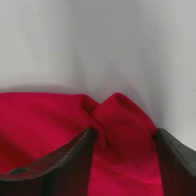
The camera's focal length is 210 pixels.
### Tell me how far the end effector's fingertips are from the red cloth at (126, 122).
0.014 m

